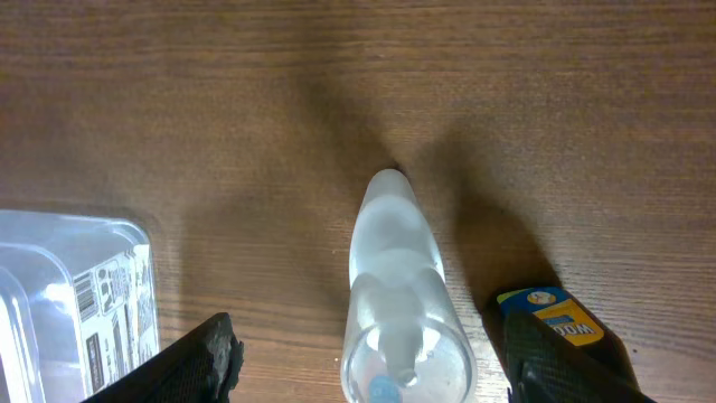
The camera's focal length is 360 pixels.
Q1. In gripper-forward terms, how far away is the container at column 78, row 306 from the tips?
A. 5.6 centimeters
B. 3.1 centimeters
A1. A. 5.6 centimeters

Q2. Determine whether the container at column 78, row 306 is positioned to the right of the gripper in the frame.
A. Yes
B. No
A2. B. No

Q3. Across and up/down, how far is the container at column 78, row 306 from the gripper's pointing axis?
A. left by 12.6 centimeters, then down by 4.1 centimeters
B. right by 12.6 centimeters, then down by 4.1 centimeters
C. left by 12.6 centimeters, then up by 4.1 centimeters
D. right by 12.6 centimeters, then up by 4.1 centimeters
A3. A. left by 12.6 centimeters, then down by 4.1 centimeters

